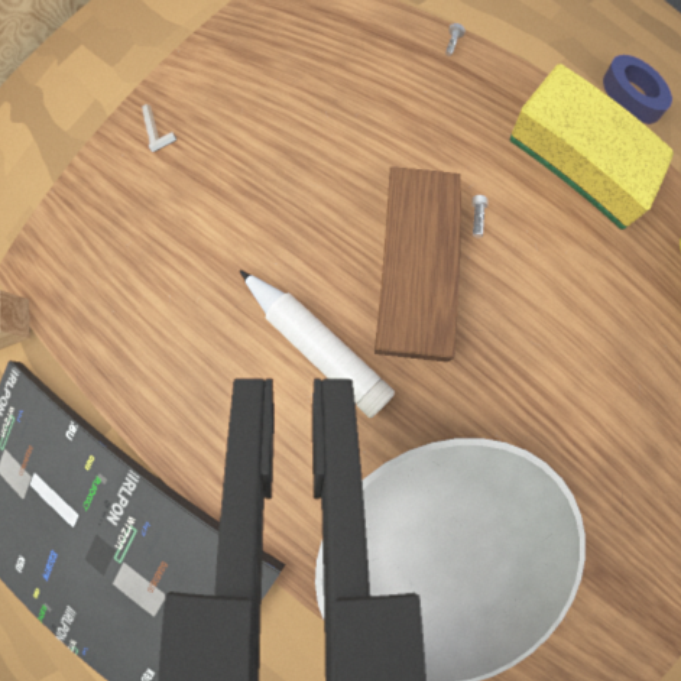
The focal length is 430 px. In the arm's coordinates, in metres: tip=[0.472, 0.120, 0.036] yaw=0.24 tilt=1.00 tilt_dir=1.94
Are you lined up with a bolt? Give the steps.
Bolt: pixel (479, 214)
Where the gripper would land if it went straight down: (327, 400)
Gap right in the image: about 0.088 m
Gap up in the image: about 0.101 m
Image right, in the arm's axes = (cos(yaw), sin(yaw)) = (cos(0.24), sin(0.24)) = (0.971, 0.238)
Image up, in the arm's axes = (-sin(yaw), cos(yaw)) = (-0.238, 0.971)
Move = gap right * image right + gap up * image up = 0.088 * (0.971, 0.238) + 0.101 * (-0.238, 0.971) = (0.061, 0.119) m
Target = tip + move = (0.472, 0.120) + (0.061, 0.119) = (0.533, 0.239) m
Distance to move = sqrt(0.061^2 + 0.119^2) = 0.134 m
Lined up (within 0.02 m)? 0.134 >= 0.02, so no
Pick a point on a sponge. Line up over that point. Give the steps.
Sponge: pixel (593, 146)
Where the gripper would land if it went straight down: (327, 400)
Gap right in the image: about 0.158 m
Gap up in the image: about 0.134 m
Image right, in the arm's axes = (cos(yaw), sin(yaw)) = (cos(0.24), sin(0.24)) = (0.971, 0.238)
Image up, in the arm's axes = (-sin(yaw), cos(yaw)) = (-0.238, 0.971)
Move = gap right * image right + gap up * image up = 0.158 * (0.971, 0.238) + 0.134 * (-0.238, 0.971) = (0.122, 0.168) m
Target = tip + move = (0.472, 0.120) + (0.122, 0.168) = (0.594, 0.288) m
Distance to move = sqrt(0.122^2 + 0.168^2) = 0.208 m
Already lined up (within 0.02 m)? 0.208 >= 0.02, so no
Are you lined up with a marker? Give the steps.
Marker: pixel (320, 344)
Where the gripper would land if it went straight down: (327, 400)
Gap right in the image: about -0.002 m
Gap up in the image: about 0.027 m
Image right, in the arm's axes = (cos(yaw), sin(yaw)) = (cos(0.24), sin(0.24)) = (0.971, 0.238)
Image up, in the arm's axes = (-sin(yaw), cos(yaw)) = (-0.238, 0.971)
Move = gap right * image right + gap up * image up = -0.002 * (0.971, 0.238) + 0.027 * (-0.238, 0.971) = (-0.008, 0.026) m
Target = tip + move = (0.472, 0.120) + (-0.008, 0.026) = (0.464, 0.146) m
Distance to move = sqrt((-0.008)^2 + 0.026^2) = 0.027 m
Lined up (within 0.02 m)? 0.027 >= 0.02, so no
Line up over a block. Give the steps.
Block: pixel (421, 265)
Where the gripper would land if it went straight down: (327, 400)
Gap right in the image: about 0.050 m
Gap up in the image: about 0.066 m
Image right, in the arm's axes = (cos(yaw), sin(yaw)) = (cos(0.24), sin(0.24)) = (0.971, 0.238)
Image up, in the arm's axes = (-sin(yaw), cos(yaw)) = (-0.238, 0.971)
Move = gap right * image right + gap up * image up = 0.050 * (0.971, 0.238) + 0.066 * (-0.238, 0.971) = (0.033, 0.076) m
Target = tip + move = (0.472, 0.120) + (0.033, 0.076) = (0.505, 0.196) m
Distance to move = sqrt(0.033^2 + 0.076^2) = 0.083 m
Already lined up (within 0.02 m)? 0.083 >= 0.02, so no
